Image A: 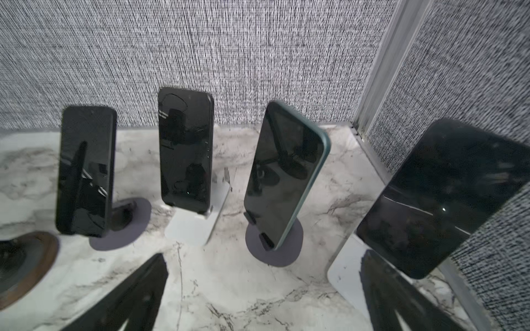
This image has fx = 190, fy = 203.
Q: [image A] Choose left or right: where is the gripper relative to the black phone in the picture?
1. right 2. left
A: 1.
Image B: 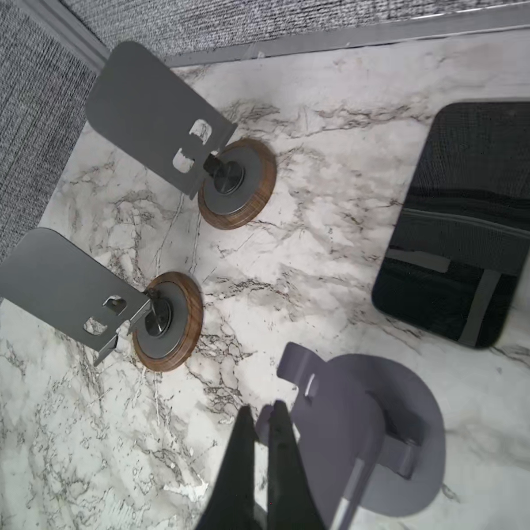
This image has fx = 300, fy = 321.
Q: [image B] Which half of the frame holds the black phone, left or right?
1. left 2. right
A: 2.
